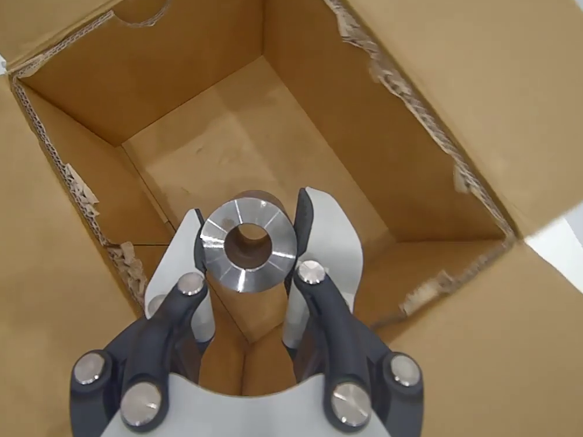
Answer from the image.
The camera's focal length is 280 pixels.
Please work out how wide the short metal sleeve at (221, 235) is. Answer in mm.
38 mm
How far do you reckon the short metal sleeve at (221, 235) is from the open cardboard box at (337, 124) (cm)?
23.7 cm
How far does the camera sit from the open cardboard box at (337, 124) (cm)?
30.8 cm
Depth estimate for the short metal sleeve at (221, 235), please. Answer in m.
0.117 m
